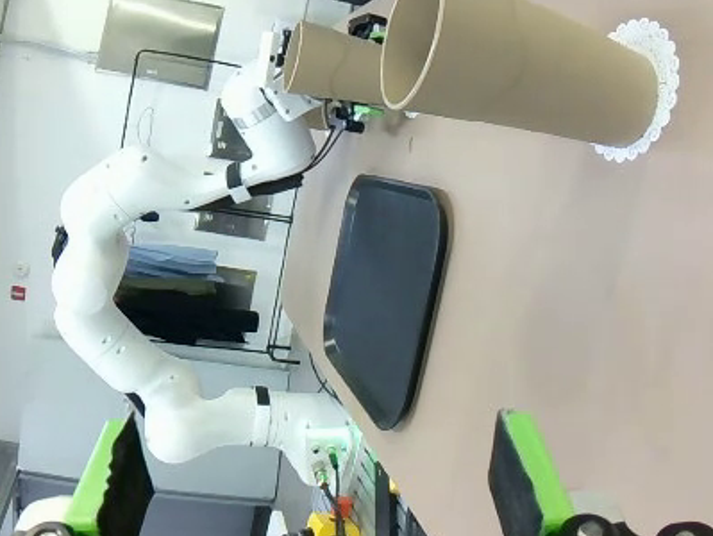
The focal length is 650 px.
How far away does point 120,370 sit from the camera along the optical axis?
3.495ft

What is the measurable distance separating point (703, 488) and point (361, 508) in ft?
3.001

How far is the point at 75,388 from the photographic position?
471.2 cm

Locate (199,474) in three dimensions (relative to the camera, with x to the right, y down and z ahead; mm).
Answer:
(-1220, 1636, 4839)

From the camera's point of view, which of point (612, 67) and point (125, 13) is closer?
point (612, 67)

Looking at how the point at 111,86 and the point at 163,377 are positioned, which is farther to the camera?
the point at 111,86

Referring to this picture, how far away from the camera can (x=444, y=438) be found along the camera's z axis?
58.0cm

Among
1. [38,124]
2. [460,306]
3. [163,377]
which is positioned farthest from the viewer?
[38,124]

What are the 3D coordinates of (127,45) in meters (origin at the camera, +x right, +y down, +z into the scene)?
(-1.735, -1.701, 4.542)

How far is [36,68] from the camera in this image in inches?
172.89

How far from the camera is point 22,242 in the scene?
4.507 meters

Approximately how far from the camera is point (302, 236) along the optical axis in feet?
4.054

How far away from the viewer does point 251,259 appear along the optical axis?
4.854 meters

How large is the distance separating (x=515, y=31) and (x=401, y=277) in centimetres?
42.8

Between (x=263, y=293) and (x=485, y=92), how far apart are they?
4605mm

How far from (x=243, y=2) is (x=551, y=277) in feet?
15.959

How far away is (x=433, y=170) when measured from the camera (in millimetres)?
689

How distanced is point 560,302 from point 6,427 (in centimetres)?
530.5

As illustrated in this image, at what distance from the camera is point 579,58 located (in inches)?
13.35

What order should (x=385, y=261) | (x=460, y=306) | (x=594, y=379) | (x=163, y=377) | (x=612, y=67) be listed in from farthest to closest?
(x=163, y=377) > (x=385, y=261) > (x=460, y=306) > (x=594, y=379) > (x=612, y=67)

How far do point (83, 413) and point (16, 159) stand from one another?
206.2cm

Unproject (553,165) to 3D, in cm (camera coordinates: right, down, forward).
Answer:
(15.0, -7.7, 47.5)

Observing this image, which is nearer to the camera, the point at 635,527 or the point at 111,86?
the point at 635,527
